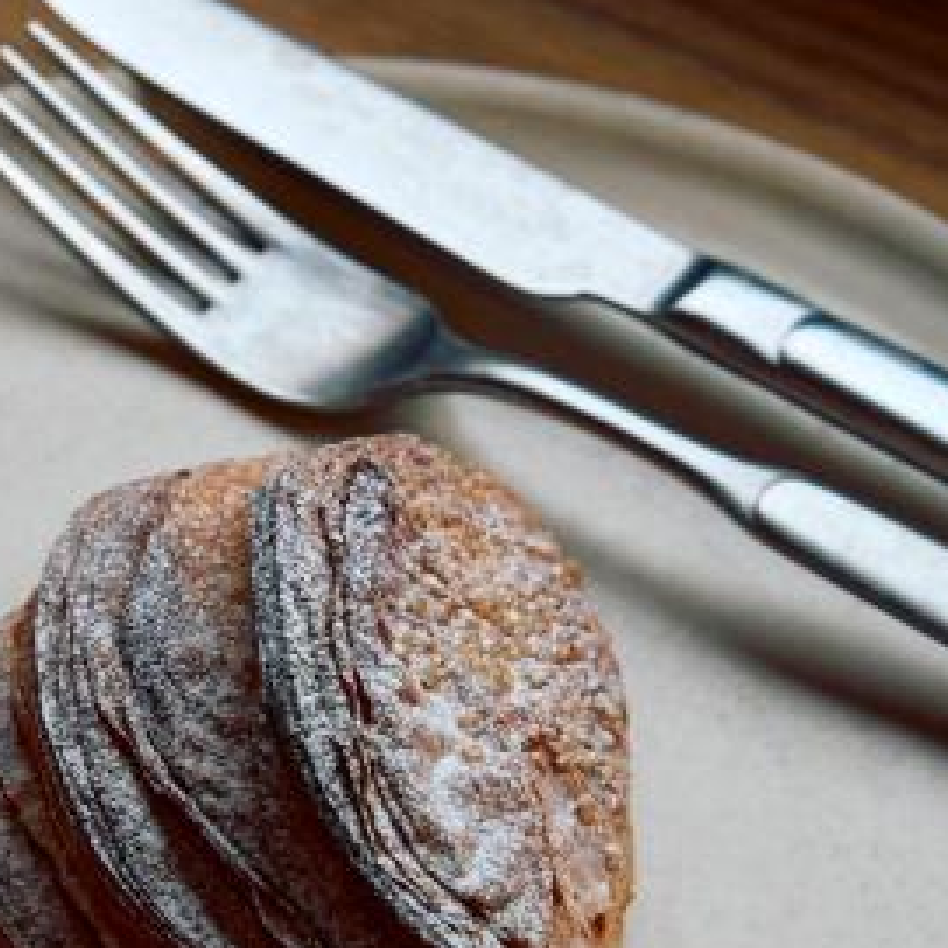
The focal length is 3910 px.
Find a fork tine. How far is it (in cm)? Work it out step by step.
Pixel: (173, 148)
Edge pixels: (33, 29), (288, 239)
Size in pixels = √((288 − 33)² + (239 − 29)²) = 330 px
Actual size ≈ 4.4 cm
Depth = focal length × actual size ÷ size in pixels = 3910 × 4.4 ÷ 330 = 52.1 cm
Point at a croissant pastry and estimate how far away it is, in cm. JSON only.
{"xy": [302, 795], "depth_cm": 42.4}
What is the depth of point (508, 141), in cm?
53.0
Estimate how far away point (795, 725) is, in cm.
47.7
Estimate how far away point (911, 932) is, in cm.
45.8
